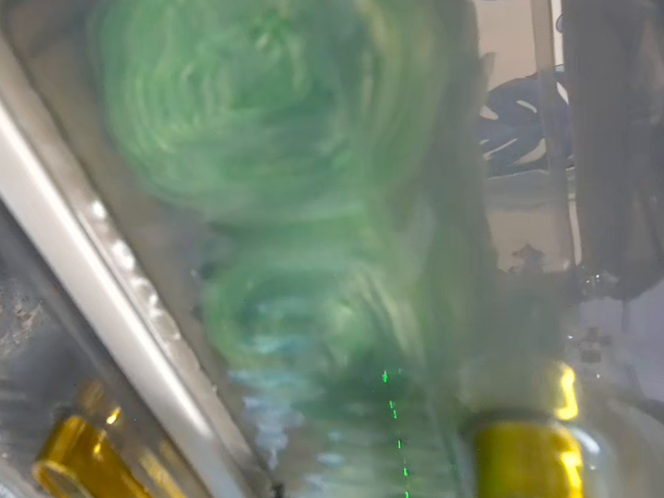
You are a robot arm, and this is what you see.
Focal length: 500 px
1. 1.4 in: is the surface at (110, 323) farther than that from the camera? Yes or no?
yes
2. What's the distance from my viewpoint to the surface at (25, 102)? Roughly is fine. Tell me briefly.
Depth: 2 in.
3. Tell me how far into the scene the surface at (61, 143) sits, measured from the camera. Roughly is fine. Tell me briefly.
It's about 2 in away.
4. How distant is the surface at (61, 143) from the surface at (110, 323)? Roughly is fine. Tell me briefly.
My estimate is 1 in.
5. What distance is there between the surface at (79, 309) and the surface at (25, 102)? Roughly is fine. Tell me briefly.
1 in
